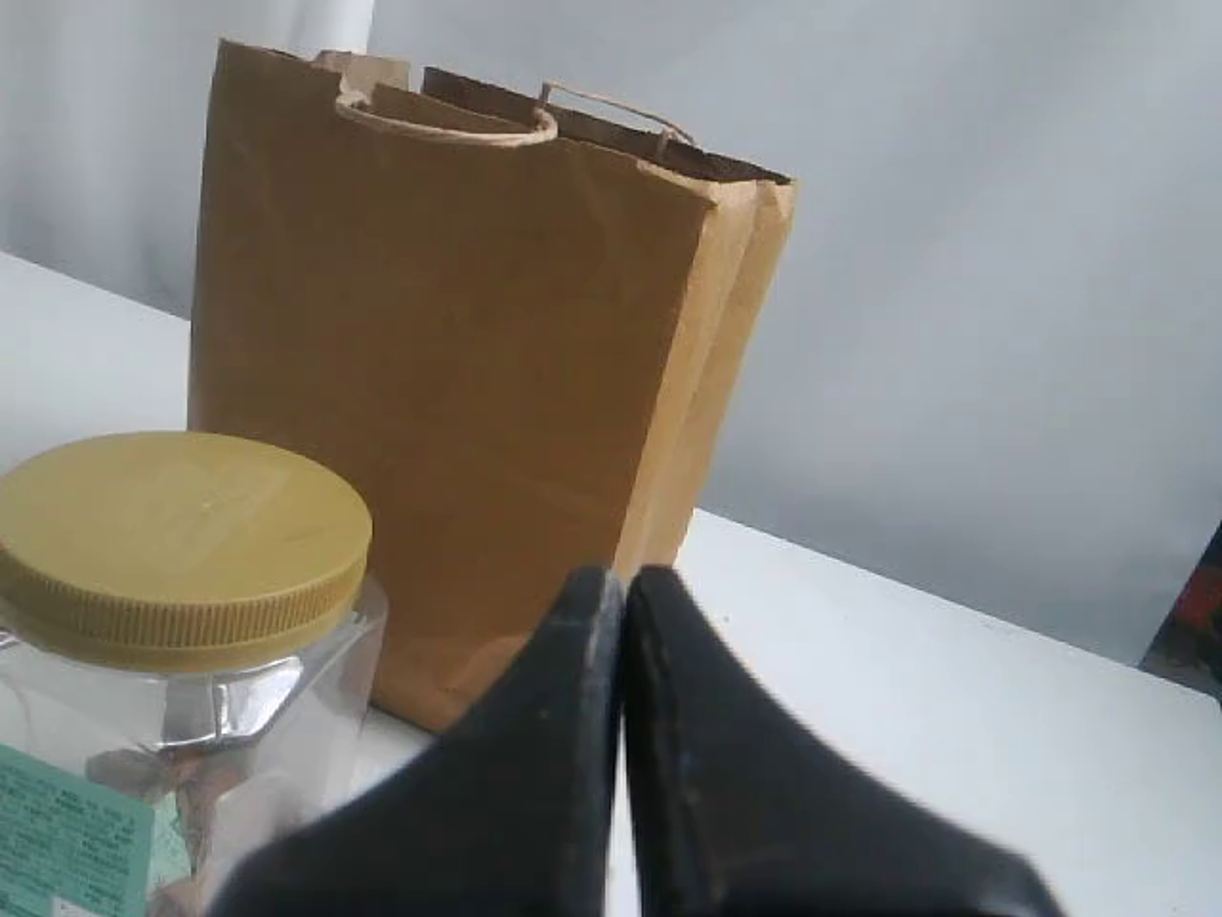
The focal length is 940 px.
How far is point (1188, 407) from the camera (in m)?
0.698
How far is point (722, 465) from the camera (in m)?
0.816
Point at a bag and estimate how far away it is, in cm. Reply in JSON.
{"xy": [459, 362], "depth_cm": 36.9}
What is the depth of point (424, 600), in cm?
40.4
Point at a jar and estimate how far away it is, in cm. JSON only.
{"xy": [174, 631], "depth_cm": 21.8}
